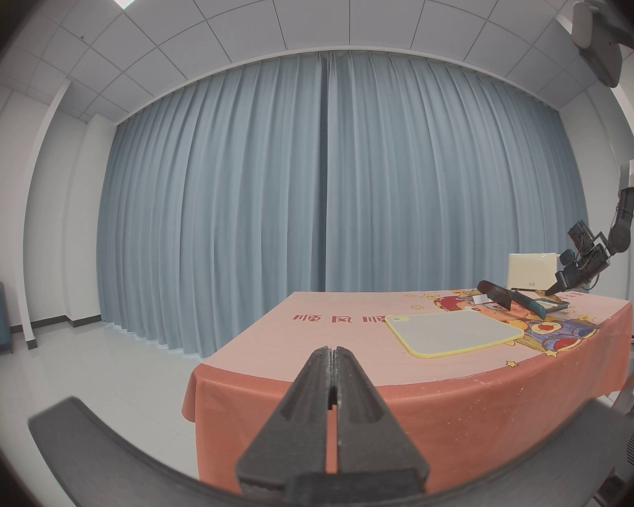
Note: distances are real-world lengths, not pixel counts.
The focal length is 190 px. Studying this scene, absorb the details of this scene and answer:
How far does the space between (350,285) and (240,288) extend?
806 mm

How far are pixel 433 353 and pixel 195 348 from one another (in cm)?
187.5

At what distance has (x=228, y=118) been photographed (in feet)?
4.454

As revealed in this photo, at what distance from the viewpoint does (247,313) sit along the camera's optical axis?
1353mm

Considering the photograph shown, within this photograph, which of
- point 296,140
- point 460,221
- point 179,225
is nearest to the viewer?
point 460,221

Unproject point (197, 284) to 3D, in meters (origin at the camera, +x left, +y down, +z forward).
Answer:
(0.970, 0.251, 1.380)

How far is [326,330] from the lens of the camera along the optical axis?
14.62 inches

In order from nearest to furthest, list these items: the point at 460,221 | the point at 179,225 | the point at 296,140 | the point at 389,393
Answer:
the point at 389,393, the point at 460,221, the point at 296,140, the point at 179,225

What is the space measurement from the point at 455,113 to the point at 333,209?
1.385 m

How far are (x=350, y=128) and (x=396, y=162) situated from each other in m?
0.433

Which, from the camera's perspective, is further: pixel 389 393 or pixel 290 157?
pixel 290 157

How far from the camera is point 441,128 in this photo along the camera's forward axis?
114.0 centimetres

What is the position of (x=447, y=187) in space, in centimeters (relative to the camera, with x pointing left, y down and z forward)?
(-93.9, -48.4, 113.6)

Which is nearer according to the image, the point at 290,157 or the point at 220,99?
the point at 290,157

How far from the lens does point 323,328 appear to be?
37.9 centimetres

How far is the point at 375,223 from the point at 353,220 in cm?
15.4

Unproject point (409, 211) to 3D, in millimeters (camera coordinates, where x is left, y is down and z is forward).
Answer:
(-632, -290, 1184)

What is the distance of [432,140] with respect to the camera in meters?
1.144

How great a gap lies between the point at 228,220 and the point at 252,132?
0.752 meters

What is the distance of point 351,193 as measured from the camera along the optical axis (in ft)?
4.090

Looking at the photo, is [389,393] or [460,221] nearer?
[389,393]

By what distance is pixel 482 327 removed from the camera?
0.950 ft

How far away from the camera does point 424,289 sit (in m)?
1.151
